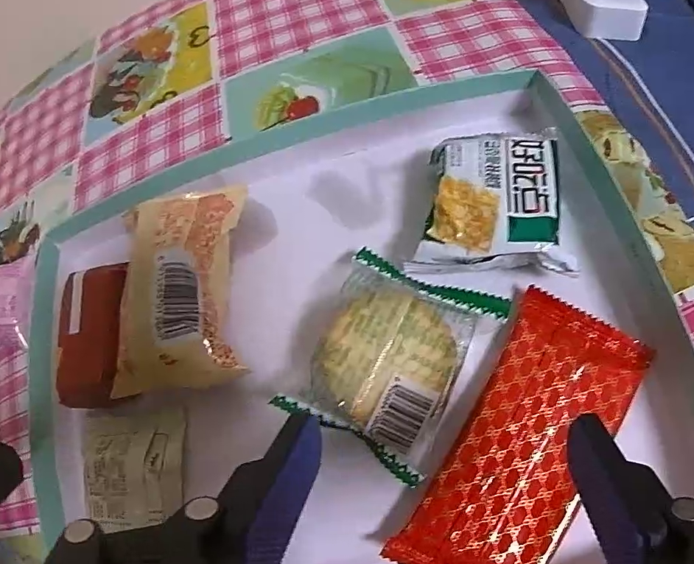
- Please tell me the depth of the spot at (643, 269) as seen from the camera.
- ~0.153 metres
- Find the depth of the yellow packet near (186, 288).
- ~0.174 metres
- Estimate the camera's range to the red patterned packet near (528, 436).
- ~0.149 metres
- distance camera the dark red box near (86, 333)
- ~0.194 metres
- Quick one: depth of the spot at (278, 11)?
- ~0.308 metres
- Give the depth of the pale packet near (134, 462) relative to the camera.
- ~0.172 metres
